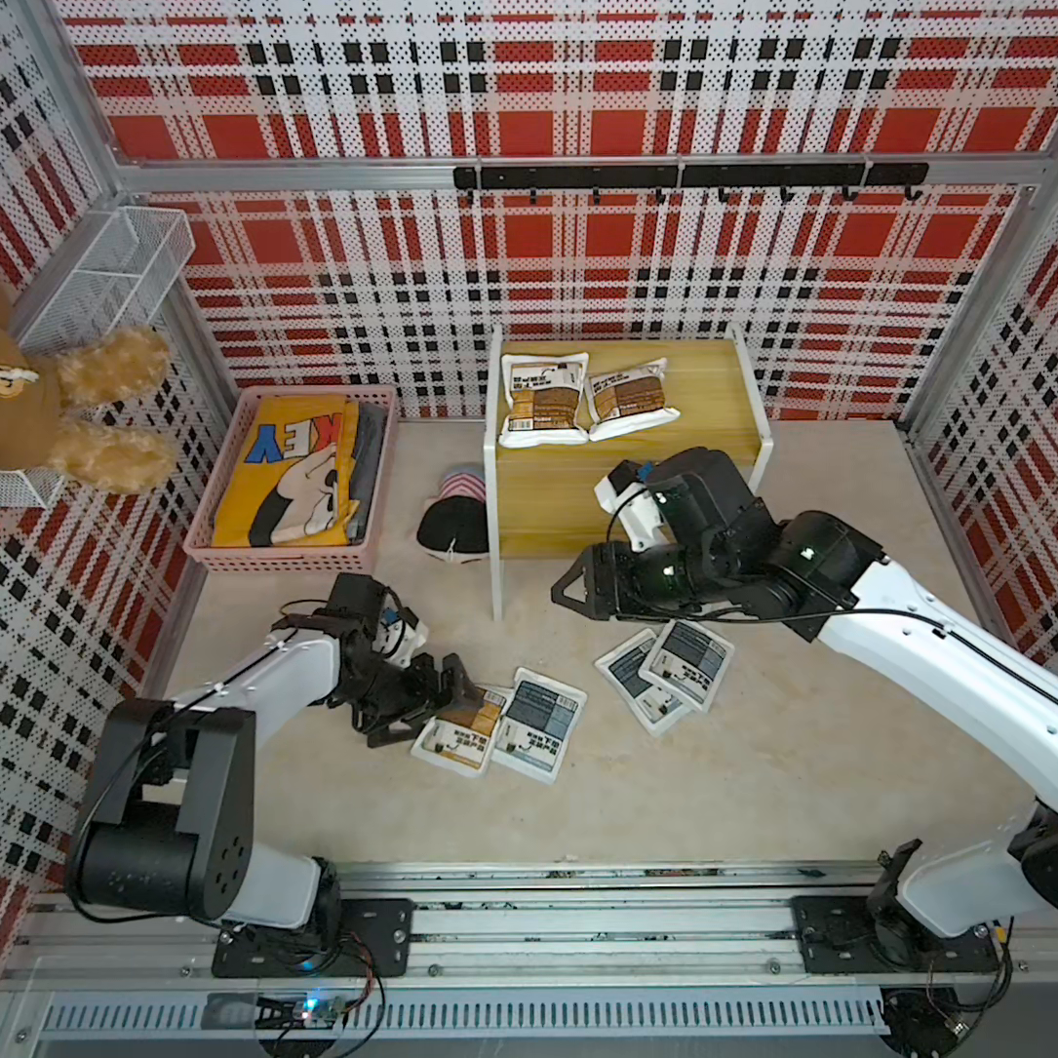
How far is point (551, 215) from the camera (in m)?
0.990
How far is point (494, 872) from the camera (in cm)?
81.8
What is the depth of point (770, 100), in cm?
86.7
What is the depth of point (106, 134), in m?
0.874
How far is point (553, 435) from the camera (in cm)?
74.5
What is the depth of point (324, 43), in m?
0.812
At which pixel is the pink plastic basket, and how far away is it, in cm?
(299, 480), 106.9 cm
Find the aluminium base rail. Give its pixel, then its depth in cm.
(774, 960), 73.9 cm
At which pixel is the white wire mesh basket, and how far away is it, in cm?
(117, 272), 79.2 cm
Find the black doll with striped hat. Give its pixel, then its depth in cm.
(459, 540), 98.5 cm
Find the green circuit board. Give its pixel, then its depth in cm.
(270, 1010), 73.2 cm
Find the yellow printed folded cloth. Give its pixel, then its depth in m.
(293, 480), 1.068 m
